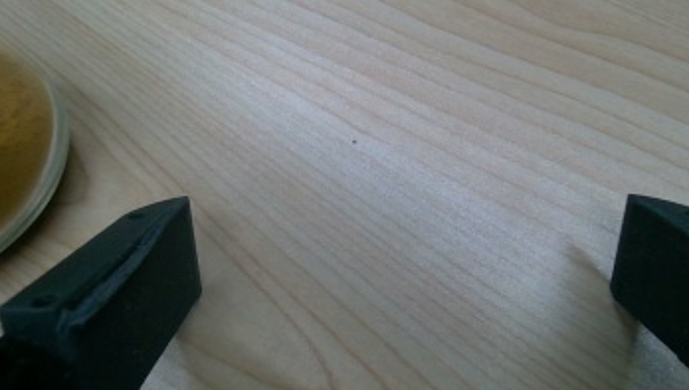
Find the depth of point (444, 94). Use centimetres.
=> 16.1
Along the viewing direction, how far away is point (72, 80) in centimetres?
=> 16.9
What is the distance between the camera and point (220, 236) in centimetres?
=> 14.1
